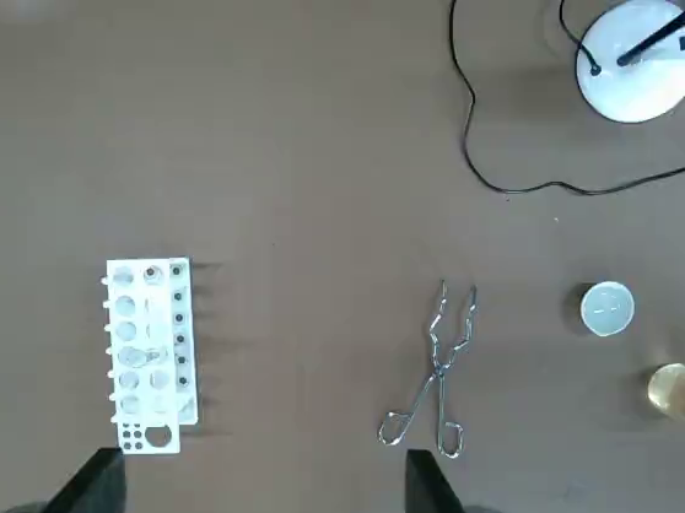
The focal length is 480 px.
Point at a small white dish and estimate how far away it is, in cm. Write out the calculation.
Pixel: (607, 303)
Opposite edges: (607, 281), (607, 335)
Size in the image = 335 - 281 = 54 px
True size: about 6.8 cm
Distance from the camera = focal length * true size / size in the image = 480 * 6.8 / 54 = 60.4 cm
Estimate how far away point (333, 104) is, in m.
0.590
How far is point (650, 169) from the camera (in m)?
0.588
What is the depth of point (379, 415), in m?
0.630
